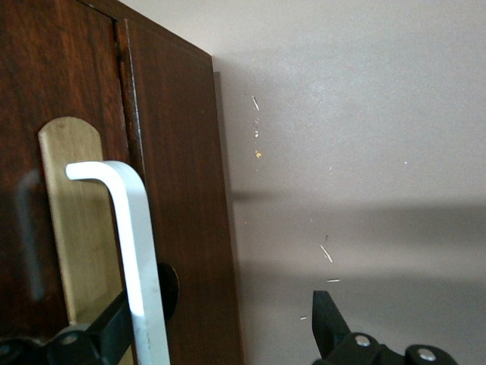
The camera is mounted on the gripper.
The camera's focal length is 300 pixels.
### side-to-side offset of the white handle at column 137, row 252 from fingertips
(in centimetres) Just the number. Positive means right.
-3.4

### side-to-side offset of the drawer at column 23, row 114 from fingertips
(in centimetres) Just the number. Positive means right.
-7.6

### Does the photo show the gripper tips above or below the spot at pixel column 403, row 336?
above

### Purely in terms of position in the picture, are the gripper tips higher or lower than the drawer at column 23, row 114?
lower

